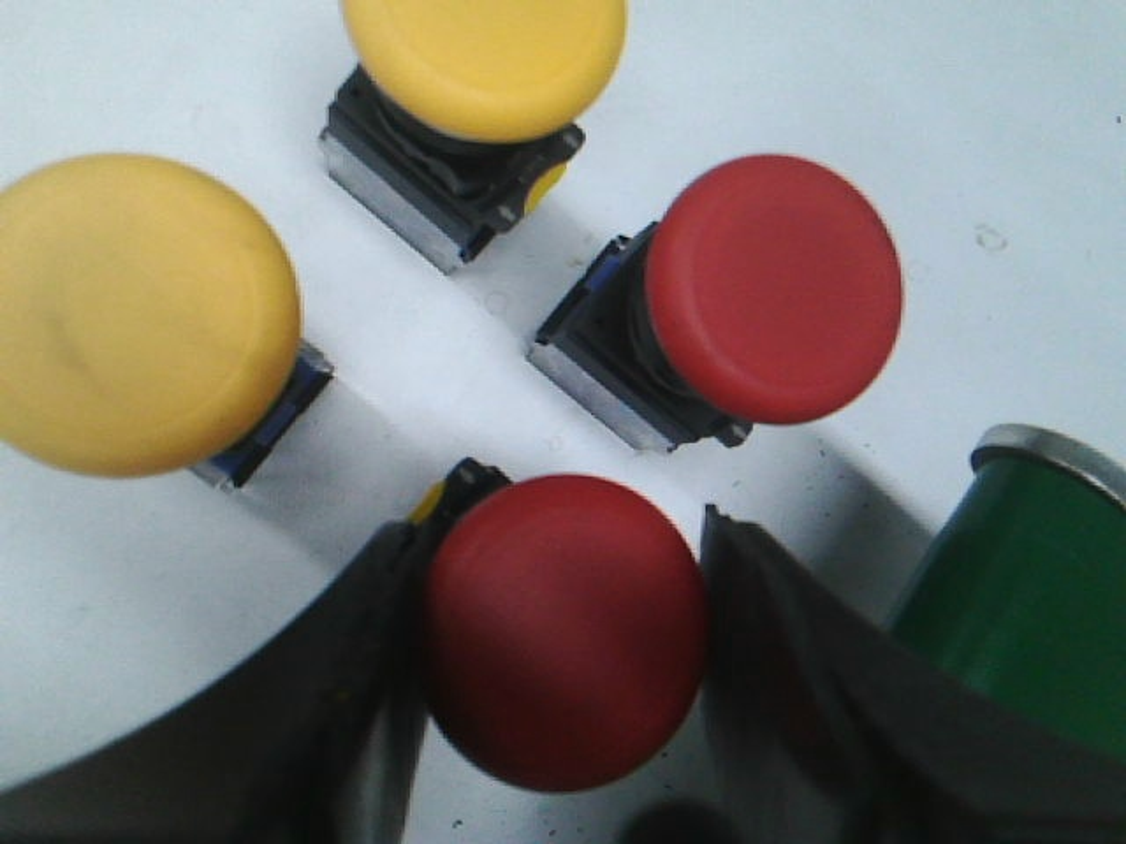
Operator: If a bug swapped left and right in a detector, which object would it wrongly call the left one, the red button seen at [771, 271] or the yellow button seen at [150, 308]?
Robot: the red button
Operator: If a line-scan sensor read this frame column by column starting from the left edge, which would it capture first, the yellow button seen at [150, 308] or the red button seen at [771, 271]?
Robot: the yellow button
